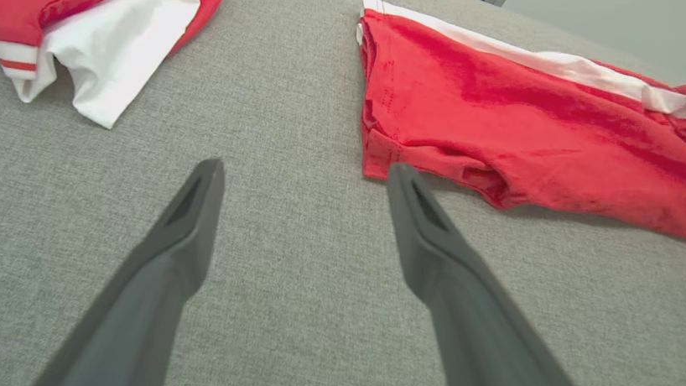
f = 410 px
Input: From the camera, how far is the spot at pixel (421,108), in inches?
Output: 10.6 inches
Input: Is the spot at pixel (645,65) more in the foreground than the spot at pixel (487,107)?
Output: no
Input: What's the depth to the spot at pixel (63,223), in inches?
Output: 6.6 inches
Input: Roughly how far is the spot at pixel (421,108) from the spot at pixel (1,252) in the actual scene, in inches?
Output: 9.4 inches
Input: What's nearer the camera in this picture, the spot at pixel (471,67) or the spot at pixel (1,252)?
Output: the spot at pixel (1,252)
